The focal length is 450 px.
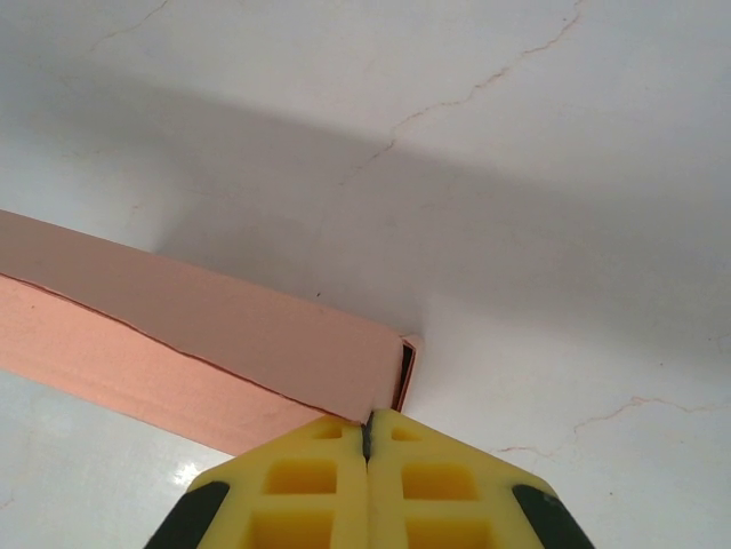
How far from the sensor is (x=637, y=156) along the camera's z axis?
0.680 feet

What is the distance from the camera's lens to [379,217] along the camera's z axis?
22.3cm

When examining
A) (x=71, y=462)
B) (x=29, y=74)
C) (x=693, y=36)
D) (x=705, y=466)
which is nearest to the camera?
(x=705, y=466)

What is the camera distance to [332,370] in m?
0.098

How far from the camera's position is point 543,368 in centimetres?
20.3

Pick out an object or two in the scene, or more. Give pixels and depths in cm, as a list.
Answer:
- box [206,343]: 10.0 cm

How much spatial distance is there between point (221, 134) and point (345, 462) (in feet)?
0.710

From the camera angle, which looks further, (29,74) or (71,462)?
(29,74)

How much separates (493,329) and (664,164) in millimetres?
109

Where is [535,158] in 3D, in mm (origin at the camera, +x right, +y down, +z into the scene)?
(82, -56, 215)

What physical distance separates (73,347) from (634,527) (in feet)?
0.730

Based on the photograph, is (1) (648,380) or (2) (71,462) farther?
(2) (71,462)

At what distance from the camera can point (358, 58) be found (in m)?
0.236

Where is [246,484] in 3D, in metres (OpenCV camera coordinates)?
(-0.017, 0.030, 0.063)

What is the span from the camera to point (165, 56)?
0.837 ft

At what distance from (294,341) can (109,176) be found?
8.11 inches

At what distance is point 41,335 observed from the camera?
0.373ft

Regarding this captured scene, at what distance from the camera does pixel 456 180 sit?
0.219m
